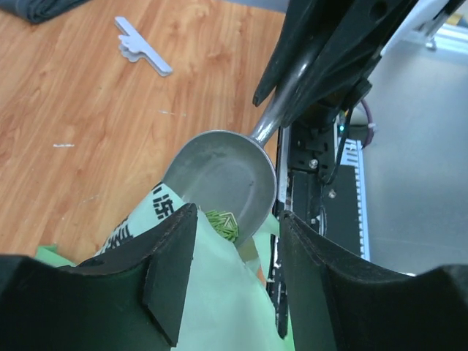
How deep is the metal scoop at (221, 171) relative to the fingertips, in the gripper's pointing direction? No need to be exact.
Roughly 7 centimeters ahead of the tips.

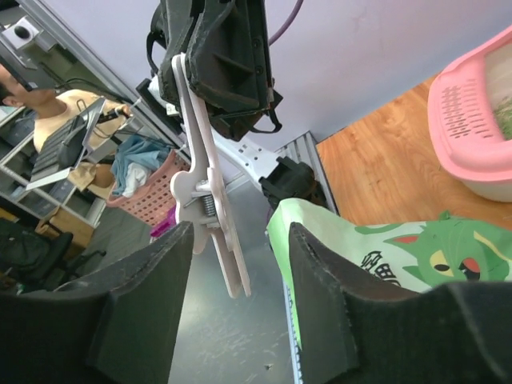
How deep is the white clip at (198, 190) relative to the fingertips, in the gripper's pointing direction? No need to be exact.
Roughly 4 centimeters ahead of the tips.

